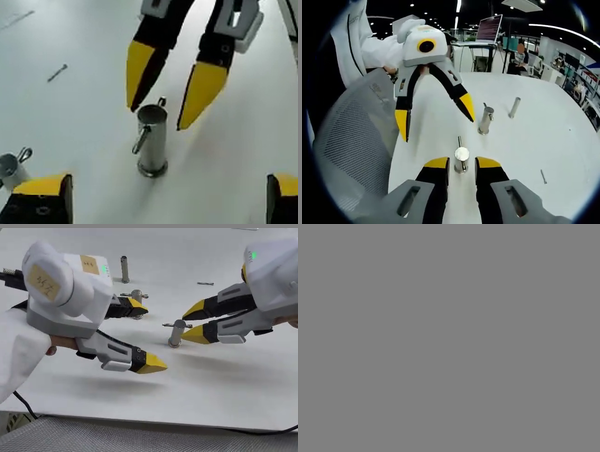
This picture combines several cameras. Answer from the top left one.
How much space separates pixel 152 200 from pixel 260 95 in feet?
0.610

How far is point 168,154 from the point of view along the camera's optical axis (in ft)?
0.701

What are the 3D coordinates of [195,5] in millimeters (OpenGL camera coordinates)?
(109, 250, -509)

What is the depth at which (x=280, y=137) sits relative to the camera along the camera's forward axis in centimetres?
22.3

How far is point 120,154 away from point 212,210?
9.5cm

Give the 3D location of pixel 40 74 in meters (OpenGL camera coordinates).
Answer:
(-0.150, 0.047, -0.301)

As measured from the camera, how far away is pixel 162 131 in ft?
0.527

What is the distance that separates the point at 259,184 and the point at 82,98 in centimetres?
20.7

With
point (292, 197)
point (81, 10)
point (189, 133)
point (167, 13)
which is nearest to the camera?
point (292, 197)

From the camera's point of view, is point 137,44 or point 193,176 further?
point 193,176

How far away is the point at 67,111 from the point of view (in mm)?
251

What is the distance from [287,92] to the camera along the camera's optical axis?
276 millimetres

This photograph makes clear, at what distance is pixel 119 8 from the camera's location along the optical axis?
0.483 meters

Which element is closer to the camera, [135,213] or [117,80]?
[135,213]

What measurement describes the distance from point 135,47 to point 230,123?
134 millimetres

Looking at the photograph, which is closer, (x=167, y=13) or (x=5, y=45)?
(x=167, y=13)

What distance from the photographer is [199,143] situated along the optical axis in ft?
0.728

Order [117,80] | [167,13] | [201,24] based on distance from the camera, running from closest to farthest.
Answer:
[167,13], [117,80], [201,24]

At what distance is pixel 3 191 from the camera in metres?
0.175

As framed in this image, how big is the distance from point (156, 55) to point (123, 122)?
9.7cm

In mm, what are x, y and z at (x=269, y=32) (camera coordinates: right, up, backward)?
(240, 151, -408)

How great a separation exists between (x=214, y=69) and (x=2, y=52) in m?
0.367

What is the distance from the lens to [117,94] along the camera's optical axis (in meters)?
0.273
